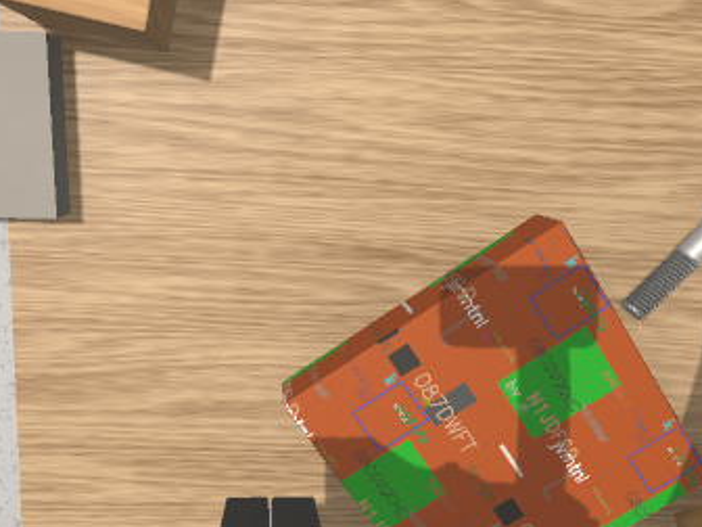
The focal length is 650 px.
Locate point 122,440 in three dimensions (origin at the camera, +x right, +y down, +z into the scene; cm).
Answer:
(-8.9, 6.8, 23.8)

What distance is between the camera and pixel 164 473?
0.796ft

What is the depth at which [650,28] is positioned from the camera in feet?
0.776

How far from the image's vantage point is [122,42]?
0.696 ft

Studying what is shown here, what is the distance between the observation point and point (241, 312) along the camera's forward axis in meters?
0.235

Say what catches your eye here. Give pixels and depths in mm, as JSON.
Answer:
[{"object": "bolt", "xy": [696, 247], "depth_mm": 241}, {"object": "box", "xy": [496, 423], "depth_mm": 232}, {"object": "block", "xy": [9, 124], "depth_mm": 197}]

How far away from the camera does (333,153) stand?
0.229 m

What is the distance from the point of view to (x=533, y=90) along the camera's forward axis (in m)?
0.235

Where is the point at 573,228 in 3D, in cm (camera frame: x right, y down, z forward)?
(7.9, -1.2, 24.6)

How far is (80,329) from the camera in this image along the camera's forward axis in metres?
0.228

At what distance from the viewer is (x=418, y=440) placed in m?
0.230
